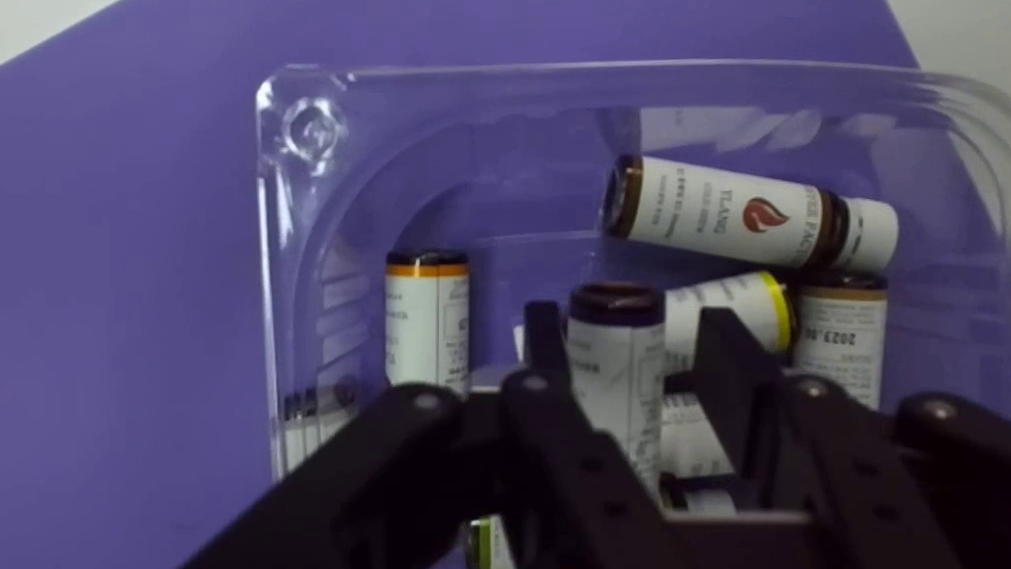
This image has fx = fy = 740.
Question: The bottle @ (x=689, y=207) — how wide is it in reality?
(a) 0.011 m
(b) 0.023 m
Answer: b

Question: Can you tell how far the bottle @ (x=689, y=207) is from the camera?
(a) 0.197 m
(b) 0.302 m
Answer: a

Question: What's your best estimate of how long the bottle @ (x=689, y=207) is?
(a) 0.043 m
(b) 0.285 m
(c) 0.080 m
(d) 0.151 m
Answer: c

